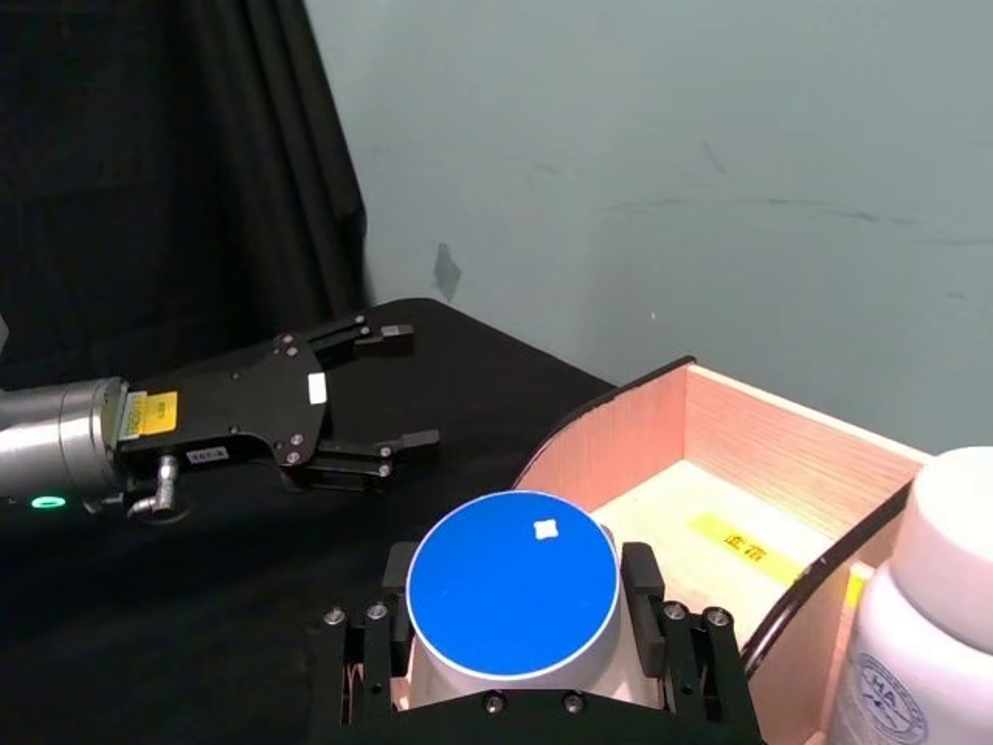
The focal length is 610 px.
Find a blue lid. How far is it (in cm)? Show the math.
Position in the image: (512, 581)
Endpoints: (408, 584), (618, 584)
Span in the image = 618 − 408 = 210 px
Actual span ≈ 4.6 cm
Depth = focal length × actual span / span in the image = 610 × 4.6 / 210 = 13.4 cm
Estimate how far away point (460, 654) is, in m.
0.12
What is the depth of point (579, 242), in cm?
53.9
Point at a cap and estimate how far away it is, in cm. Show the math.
Position in the image: (942, 554)
Endpoints: (941, 455), (941, 626)
Span in the image = 626 − 455 = 171 px
Actual span ≈ 3.4 cm
Depth = focal length × actual span / span in the image = 610 × 3.4 / 171 = 12.1 cm
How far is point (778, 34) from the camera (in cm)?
33.6
